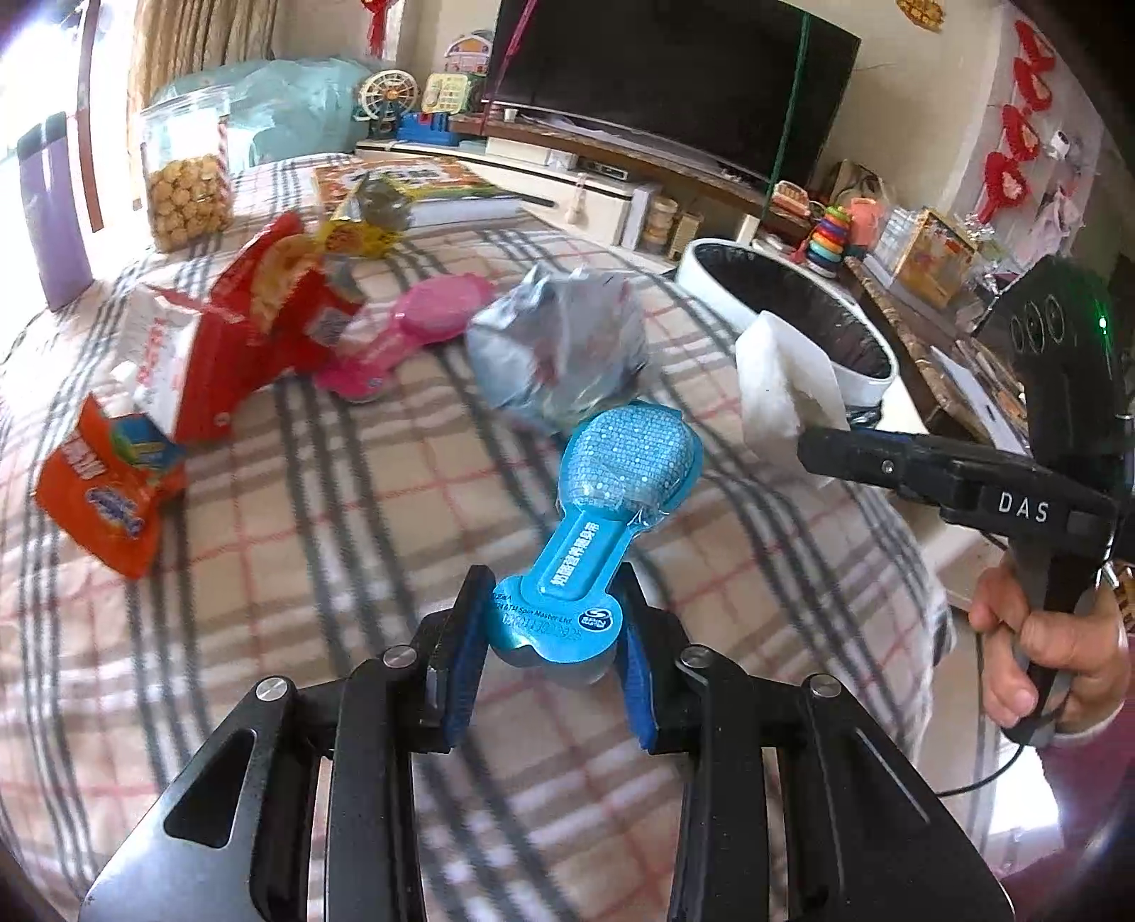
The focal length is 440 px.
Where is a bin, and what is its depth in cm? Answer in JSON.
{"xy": [795, 313], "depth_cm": 37.3}
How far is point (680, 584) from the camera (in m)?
0.146
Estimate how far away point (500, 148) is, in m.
1.218
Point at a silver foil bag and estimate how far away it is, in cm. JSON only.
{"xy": [561, 348], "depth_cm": 14.2}
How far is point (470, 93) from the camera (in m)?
1.194
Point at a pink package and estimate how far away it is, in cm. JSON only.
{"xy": [419, 327], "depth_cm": 19.0}
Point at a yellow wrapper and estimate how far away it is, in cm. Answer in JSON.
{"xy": [369, 220], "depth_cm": 22.2}
